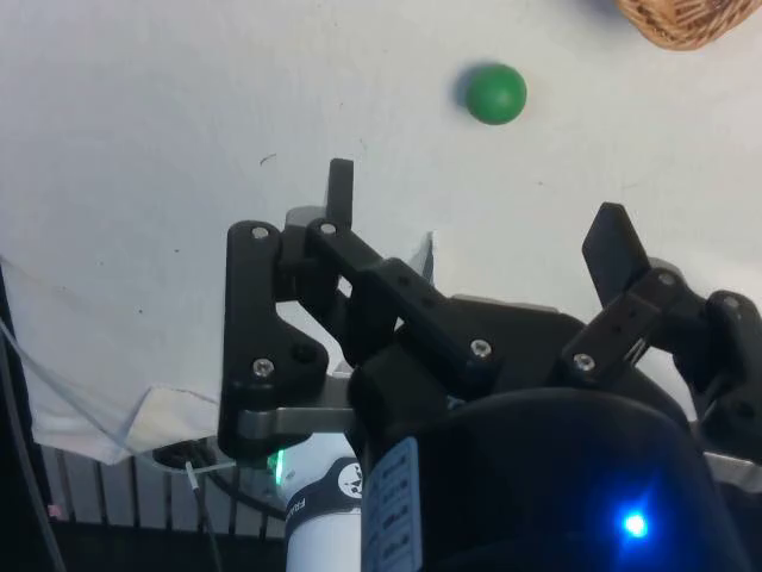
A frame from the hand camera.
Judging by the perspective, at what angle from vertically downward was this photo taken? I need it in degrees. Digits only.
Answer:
40
